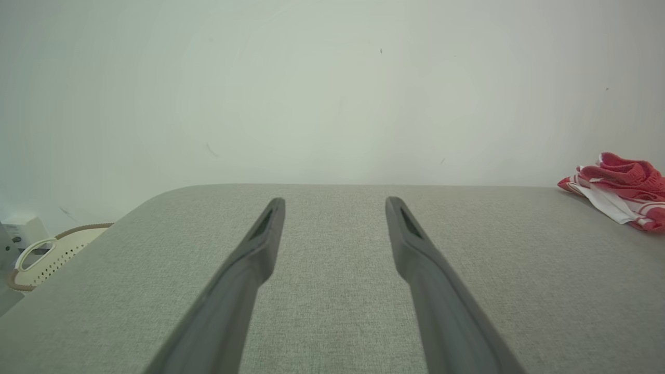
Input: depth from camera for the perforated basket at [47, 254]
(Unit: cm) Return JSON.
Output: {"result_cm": 59.6}
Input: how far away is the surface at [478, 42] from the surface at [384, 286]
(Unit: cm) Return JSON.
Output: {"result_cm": 53.9}
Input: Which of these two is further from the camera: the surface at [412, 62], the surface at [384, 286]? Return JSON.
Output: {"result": "surface at [412, 62]"}
